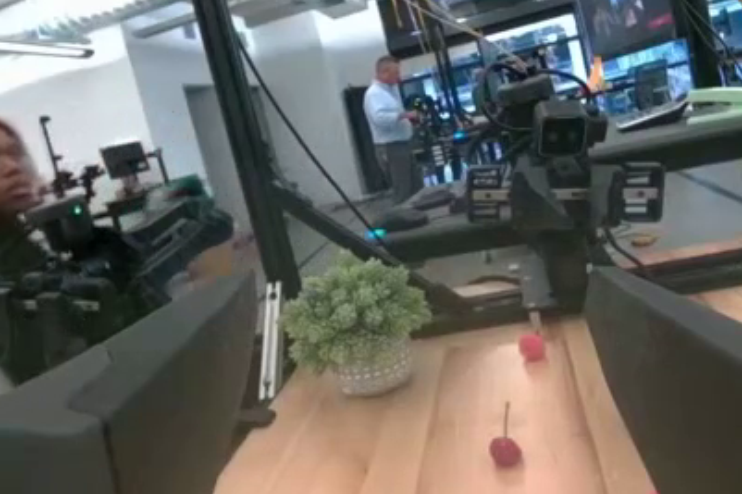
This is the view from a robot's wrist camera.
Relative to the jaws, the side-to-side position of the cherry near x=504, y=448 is 9 cm to the right.
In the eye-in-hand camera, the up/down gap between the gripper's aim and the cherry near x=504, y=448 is 31 cm down.
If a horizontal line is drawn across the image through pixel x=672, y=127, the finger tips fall below it.
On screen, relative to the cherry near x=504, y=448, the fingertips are higher.
